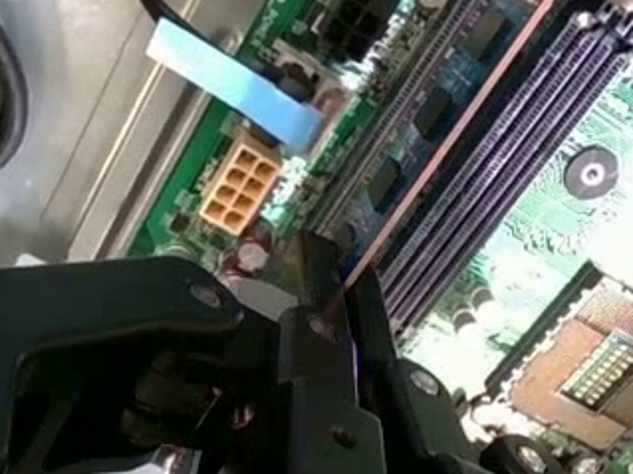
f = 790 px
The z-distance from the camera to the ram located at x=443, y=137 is 6 inches.
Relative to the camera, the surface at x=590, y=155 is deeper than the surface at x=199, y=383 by 3 inches.
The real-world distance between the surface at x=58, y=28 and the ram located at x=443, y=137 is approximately 3 inches.
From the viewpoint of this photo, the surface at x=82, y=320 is 4 inches away.
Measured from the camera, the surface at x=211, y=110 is 7 inches away.
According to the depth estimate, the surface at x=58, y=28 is 7 inches from the camera.
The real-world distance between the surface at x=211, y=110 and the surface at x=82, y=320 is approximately 3 inches.
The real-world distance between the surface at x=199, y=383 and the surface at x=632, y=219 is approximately 5 inches.
